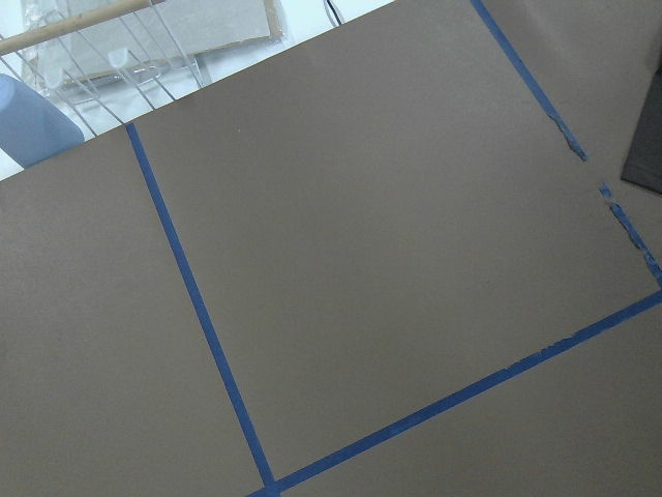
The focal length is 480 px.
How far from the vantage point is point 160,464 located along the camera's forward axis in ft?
1.430

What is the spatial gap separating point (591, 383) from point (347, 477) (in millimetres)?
232

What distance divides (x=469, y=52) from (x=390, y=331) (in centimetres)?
31.1

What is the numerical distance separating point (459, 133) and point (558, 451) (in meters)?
0.312

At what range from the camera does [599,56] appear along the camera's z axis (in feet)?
1.654

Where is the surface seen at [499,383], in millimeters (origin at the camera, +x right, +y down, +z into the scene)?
(150, 119, 432)

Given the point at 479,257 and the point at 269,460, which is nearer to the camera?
the point at 269,460

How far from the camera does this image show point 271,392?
44.4 centimetres

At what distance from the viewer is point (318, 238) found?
0.478 meters

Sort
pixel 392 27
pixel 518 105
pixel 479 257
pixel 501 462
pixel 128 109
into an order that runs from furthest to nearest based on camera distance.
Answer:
1. pixel 128 109
2. pixel 392 27
3. pixel 518 105
4. pixel 479 257
5. pixel 501 462

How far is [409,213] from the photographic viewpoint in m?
0.477

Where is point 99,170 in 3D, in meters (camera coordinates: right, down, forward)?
(-0.248, -0.087, 0.514)

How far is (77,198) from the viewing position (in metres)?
0.508

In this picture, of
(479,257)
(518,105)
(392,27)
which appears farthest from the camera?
(392,27)

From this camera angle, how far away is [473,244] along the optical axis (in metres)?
0.465

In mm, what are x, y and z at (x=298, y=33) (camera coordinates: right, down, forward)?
(-44, -289, 639)

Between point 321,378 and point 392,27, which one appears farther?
point 392,27

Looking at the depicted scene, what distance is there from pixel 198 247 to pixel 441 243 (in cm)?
24.1

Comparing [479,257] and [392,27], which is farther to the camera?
[392,27]

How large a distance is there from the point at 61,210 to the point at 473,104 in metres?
0.446

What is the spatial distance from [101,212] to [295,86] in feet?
0.801

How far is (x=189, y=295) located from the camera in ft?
1.553

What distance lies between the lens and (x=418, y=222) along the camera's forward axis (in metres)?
0.475
